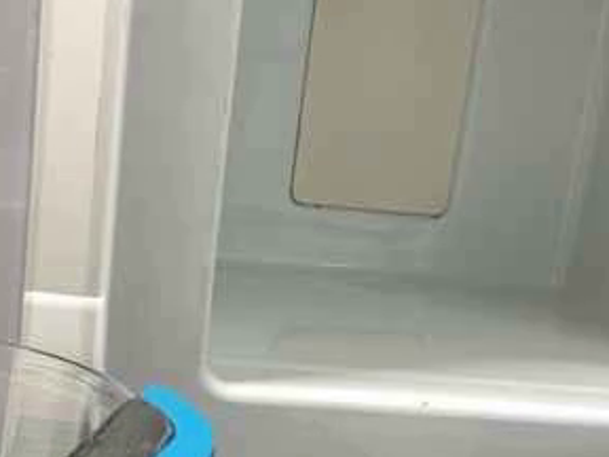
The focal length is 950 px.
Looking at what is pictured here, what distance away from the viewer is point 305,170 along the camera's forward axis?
0.59 m

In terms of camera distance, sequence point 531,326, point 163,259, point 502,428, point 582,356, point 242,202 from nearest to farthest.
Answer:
point 163,259 < point 502,428 < point 582,356 < point 531,326 < point 242,202

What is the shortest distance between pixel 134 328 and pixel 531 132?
38.1 cm

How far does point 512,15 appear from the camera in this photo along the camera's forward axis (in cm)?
60.7

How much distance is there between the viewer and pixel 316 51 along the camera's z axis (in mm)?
584

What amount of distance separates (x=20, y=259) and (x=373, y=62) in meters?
0.32

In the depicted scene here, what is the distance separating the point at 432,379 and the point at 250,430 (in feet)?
0.27

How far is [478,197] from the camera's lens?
2.031ft

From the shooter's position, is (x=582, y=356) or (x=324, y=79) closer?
(x=582, y=356)

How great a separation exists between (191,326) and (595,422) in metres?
0.15

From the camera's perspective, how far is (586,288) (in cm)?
60.8

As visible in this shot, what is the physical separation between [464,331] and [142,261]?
0.24m

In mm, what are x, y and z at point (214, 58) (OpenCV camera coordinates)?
(-28, -52, 295)

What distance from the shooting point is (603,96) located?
2.028 feet

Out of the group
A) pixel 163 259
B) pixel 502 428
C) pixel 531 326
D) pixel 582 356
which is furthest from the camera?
pixel 531 326

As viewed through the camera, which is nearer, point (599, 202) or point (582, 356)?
point (582, 356)

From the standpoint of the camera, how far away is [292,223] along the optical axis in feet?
1.95

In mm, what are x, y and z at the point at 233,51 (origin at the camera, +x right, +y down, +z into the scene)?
(-22, -54, 297)

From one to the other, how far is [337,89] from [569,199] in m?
0.16

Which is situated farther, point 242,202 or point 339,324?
point 242,202

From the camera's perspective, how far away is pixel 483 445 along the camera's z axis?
0.34 m

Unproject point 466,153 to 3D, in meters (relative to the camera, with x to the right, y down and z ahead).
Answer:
(0.098, -0.045, 0.614)

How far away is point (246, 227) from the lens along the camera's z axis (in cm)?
58.7
